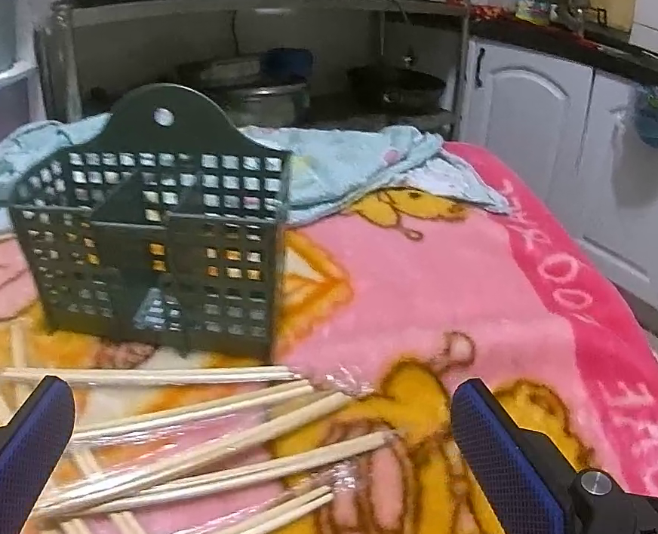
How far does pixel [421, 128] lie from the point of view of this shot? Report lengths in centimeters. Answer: 134.7cm
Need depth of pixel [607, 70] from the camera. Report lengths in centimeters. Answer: 102.3cm
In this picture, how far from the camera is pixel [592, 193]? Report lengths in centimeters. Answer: 120.1cm
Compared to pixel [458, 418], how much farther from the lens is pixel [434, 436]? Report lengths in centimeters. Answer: 14.8cm
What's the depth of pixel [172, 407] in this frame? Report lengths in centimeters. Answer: 26.0cm
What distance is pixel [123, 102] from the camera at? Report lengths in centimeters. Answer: 27.6cm
